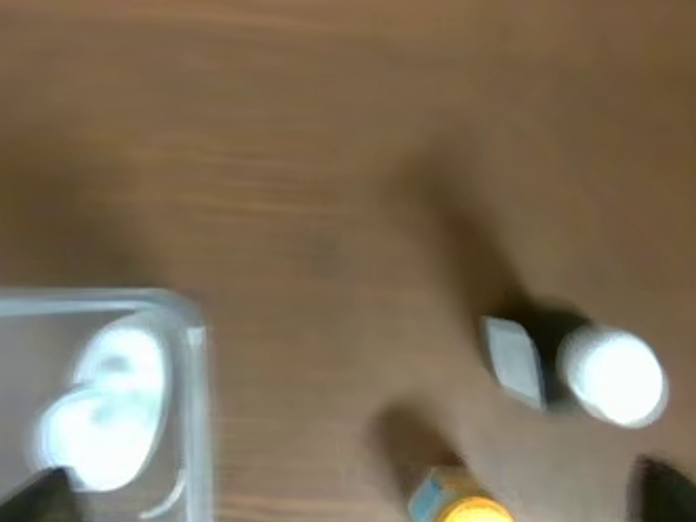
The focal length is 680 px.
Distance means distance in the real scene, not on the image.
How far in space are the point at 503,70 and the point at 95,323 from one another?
0.826ft

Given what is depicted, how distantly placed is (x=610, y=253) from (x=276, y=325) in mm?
187

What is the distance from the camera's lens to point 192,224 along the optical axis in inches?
13.62

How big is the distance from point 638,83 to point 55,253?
0.33 m

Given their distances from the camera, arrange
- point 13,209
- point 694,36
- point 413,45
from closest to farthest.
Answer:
point 13,209
point 413,45
point 694,36

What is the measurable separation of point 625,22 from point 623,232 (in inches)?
4.63

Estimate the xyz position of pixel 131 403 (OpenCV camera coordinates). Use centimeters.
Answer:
(-7.6, 5.0, 23.8)

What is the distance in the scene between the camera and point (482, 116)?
36.9 centimetres

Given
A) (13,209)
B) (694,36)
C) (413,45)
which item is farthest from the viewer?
(694,36)

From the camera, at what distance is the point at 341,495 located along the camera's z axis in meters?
0.35

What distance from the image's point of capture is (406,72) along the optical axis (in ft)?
1.19

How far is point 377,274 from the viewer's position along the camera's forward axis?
14.15 inches

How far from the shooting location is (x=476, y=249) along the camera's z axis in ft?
1.21

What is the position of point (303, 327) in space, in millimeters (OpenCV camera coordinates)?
(-23, 34, 354)

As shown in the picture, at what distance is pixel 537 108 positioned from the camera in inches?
14.69

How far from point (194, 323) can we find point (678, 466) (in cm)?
27.6

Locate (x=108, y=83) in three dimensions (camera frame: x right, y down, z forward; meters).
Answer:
(-0.121, -0.090, 0.341)

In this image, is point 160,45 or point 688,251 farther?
point 688,251

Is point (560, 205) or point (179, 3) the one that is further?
point (560, 205)

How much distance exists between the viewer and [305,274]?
35.4cm

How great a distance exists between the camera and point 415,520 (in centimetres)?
35.0

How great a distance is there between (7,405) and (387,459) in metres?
0.19
